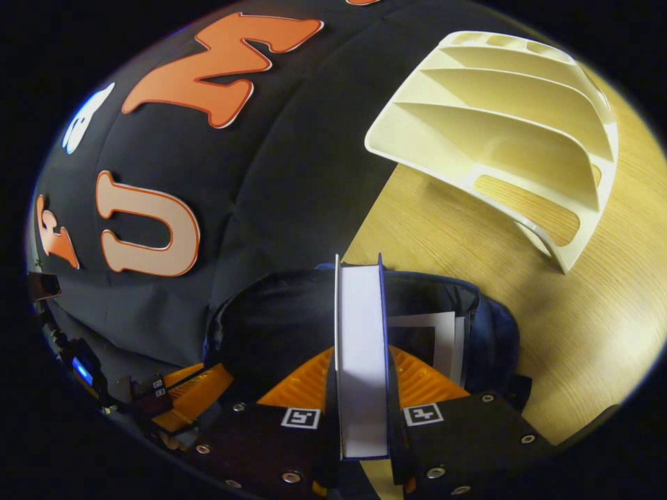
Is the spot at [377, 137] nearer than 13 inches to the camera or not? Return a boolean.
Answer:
true
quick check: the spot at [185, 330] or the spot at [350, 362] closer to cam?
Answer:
spot at [350, 362]
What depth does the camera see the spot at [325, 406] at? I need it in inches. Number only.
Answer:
2.9
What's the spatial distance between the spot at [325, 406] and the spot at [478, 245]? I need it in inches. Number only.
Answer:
11.6
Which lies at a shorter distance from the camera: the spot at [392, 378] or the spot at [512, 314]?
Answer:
spot at [392, 378]
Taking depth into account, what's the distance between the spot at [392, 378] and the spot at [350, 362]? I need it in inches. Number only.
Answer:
1.1
